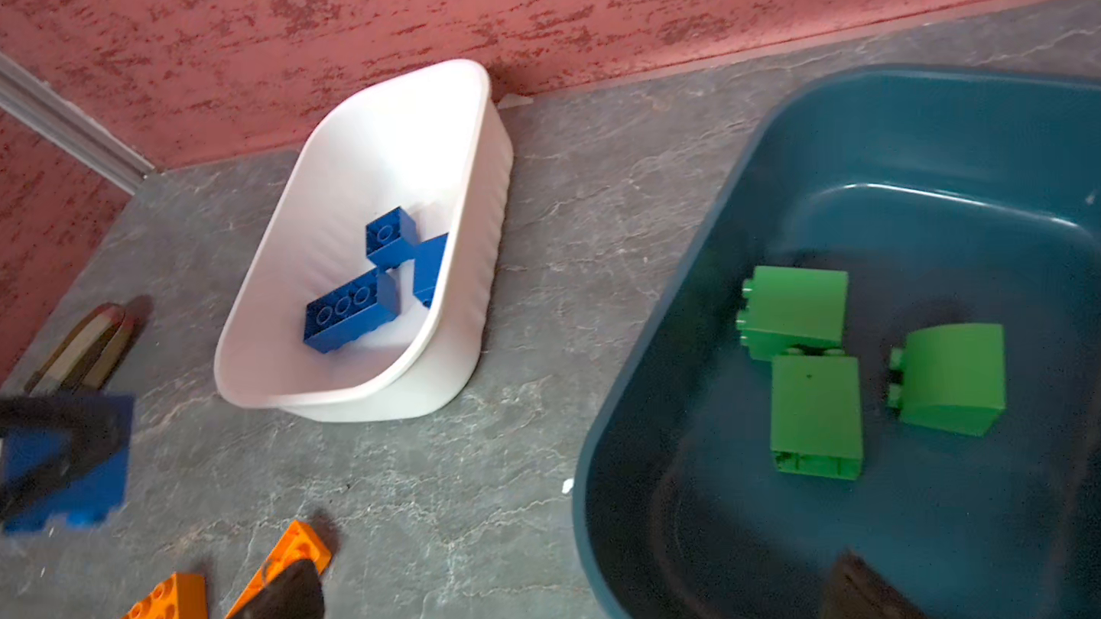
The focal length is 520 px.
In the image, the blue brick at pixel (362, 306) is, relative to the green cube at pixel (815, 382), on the left.
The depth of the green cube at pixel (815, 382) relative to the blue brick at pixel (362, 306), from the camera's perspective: closer.
